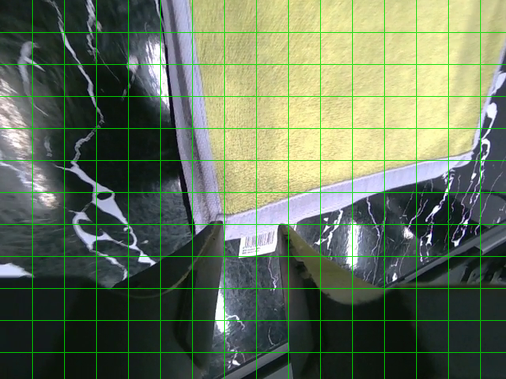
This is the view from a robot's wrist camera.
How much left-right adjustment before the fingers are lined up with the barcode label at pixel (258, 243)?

Right 5 mm.

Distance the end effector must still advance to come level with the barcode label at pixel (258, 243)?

33 mm.

